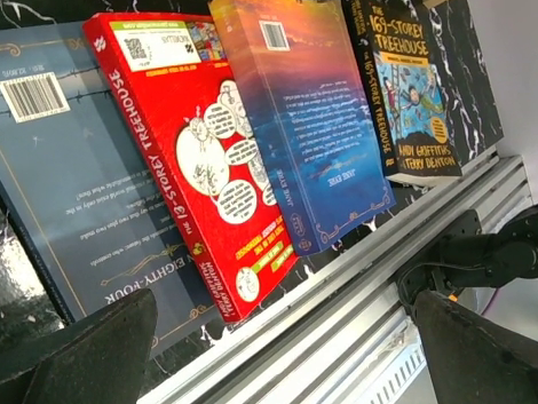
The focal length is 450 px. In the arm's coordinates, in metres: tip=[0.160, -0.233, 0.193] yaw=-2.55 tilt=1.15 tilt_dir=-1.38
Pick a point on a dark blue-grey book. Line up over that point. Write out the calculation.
Dark blue-grey book: at (32, 98)
Going straight down, the gripper lands at: (101, 298)
Error right in the image: about -0.054 m
Error up in the image: about 0.112 m
Image right, in the arm's axes = (cos(yaw), sin(yaw)) = (cos(-2.55), sin(-2.55)) = (-0.830, -0.558)
Image up, in the arm's axes = (-sin(yaw), cos(yaw)) = (0.558, -0.830)
Move = error right * image right + error up * image up = -0.054 * (-0.830, -0.558) + 0.112 * (0.558, -0.830) = (0.107, -0.063) m
Target = tip + move = (0.160, -0.233) + (0.107, -0.063) = (0.267, -0.296) m
Length of the move = sqrt(0.107^2 + (-0.063)^2) = 0.124 m
Lined up already (within 0.02 m)? 0.124 >= 0.02, so no
